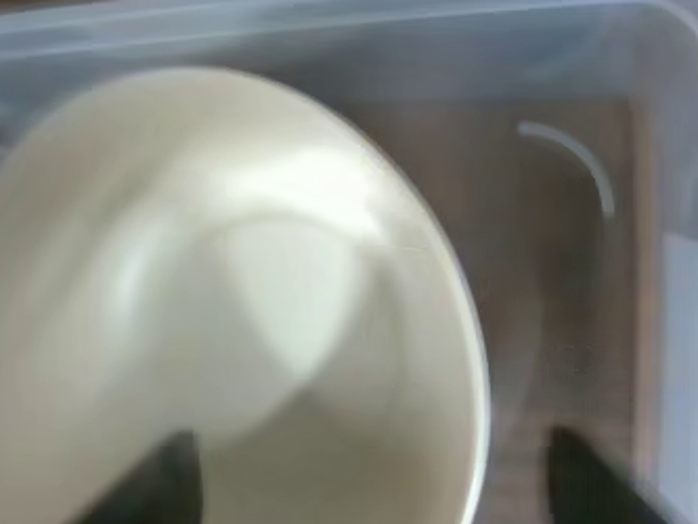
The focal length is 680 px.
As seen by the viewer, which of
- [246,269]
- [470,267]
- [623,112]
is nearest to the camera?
[623,112]

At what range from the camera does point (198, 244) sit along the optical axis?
24.6 cm

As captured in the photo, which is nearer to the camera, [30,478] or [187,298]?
[30,478]

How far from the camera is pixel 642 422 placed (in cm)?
21.0

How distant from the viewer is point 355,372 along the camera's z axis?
238 mm

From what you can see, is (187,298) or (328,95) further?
(187,298)

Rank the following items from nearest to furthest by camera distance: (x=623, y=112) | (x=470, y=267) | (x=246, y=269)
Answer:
(x=623, y=112), (x=470, y=267), (x=246, y=269)

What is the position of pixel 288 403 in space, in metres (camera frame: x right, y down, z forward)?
(-0.022, 0.050, 0.247)

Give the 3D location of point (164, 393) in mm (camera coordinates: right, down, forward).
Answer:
(-67, 48, 253)

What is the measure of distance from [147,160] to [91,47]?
0.058 metres

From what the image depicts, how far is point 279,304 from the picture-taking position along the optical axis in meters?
0.246

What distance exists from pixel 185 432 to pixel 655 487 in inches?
6.27

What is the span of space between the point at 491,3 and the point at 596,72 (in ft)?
0.300

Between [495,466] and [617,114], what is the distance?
4.70 inches

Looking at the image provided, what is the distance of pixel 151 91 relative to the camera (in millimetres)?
185

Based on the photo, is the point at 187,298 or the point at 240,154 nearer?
the point at 240,154

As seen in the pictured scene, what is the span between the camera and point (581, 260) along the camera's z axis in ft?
0.695

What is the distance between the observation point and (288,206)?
0.772ft

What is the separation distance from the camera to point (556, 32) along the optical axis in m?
0.130

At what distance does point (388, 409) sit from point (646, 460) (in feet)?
0.266

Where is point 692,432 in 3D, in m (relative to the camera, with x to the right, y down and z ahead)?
(0.103, 0.051, 0.206)

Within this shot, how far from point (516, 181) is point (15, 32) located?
0.149 metres

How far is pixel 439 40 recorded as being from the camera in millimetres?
169
